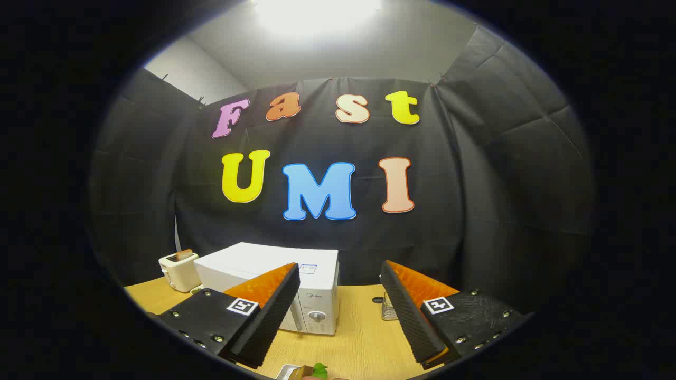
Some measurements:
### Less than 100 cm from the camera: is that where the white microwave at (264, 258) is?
Yes

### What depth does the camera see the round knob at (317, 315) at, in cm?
29.4

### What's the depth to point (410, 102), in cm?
78.1

